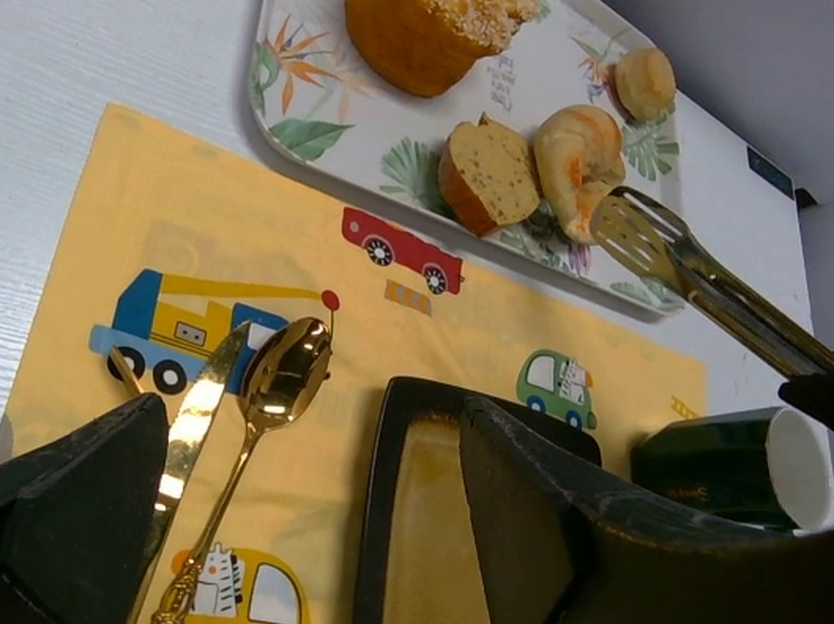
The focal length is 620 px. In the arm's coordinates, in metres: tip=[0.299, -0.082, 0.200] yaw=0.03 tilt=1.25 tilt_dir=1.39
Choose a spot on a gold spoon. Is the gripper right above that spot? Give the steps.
Gold spoon: pixel (287, 372)
Where the gripper would land: (117, 471)
Gap right in the picture ≈ 0.076 m
Gap up in the picture ≈ 0.054 m
Picture right, in the arm's axes = (cos(yaw), sin(yaw)) = (cos(0.03), sin(0.03)) = (1.000, 0.030)
Picture up, in the arm's axes = (-sin(yaw), cos(yaw)) = (-0.030, 1.000)
Move = gap right · picture right + gap up · picture up = 0.076 · (1.000, 0.030) + 0.054 · (-0.030, 1.000) = (0.074, 0.056) m
Goal = tip + move = (0.299, -0.082) + (0.074, 0.056) = (0.373, -0.026) m
Distance to move = √(0.074² + 0.056²) = 0.093 m
Lined up (within 0.02 m)? 0.093 ≥ 0.02, so no
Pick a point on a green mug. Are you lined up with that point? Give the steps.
Green mug: pixel (752, 467)
Where the gripper would land: (117, 471)
Gap right in the picture ≈ 0.386 m
Gap up in the picture ≈ 0.014 m
Picture right, in the arm's axes = (cos(yaw), sin(yaw)) = (cos(0.03), sin(0.03)) = (1.000, 0.030)
Picture up, in the arm's axes = (-sin(yaw), cos(yaw)) = (-0.030, 1.000)
Move = gap right · picture right + gap up · picture up = 0.386 · (1.000, 0.030) + 0.014 · (-0.030, 1.000) = (0.386, 0.026) m
Goal = tip + move = (0.299, -0.082) + (0.386, 0.026) = (0.685, -0.056) m
Distance to move = √(0.386² + 0.026²) = 0.387 m
Lined up (within 0.02 m)? 0.387 ≥ 0.02, so no
